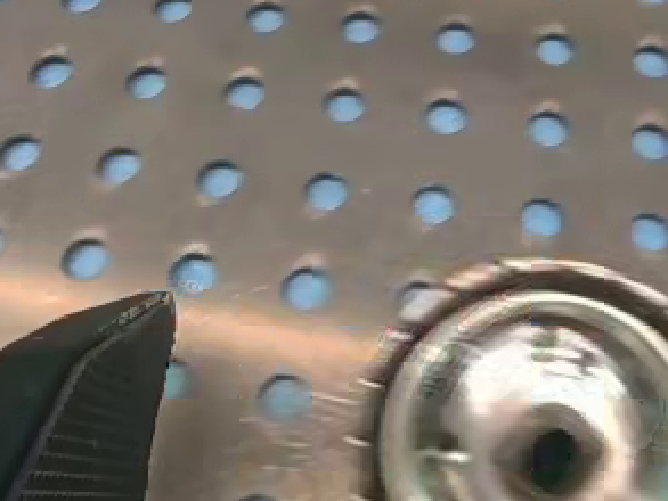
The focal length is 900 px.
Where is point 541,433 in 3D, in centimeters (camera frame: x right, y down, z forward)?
(2.4, 2.1, 10.3)

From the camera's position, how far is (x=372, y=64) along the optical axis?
0.476 ft

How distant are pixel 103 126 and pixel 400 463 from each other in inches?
2.80

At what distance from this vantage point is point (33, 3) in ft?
0.504

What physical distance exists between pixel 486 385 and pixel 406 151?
4.4 centimetres

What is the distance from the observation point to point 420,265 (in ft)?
0.415

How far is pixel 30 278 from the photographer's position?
0.129m

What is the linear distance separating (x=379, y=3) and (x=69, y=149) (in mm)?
56

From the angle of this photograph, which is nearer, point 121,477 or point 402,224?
point 121,477

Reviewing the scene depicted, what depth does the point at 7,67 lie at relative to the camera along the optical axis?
147 millimetres

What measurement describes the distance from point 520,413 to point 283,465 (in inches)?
1.19

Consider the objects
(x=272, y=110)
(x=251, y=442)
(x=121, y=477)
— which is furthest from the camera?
(x=272, y=110)

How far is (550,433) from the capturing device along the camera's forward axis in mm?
103

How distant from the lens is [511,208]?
13.1 cm

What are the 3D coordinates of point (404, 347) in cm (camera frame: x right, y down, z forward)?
(0.9, 1.3, 11.9)

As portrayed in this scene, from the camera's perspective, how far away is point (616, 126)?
138 millimetres

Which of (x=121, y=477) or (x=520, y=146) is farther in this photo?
(x=520, y=146)

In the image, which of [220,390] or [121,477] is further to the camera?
[220,390]

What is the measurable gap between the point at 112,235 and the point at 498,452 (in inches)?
2.50

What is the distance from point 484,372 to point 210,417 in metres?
0.036

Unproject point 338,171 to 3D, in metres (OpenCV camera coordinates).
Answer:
(0.001, -0.012, 0.136)

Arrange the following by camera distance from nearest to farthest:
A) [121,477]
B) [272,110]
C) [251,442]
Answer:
[121,477] → [251,442] → [272,110]

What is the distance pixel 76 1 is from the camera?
0.156 m
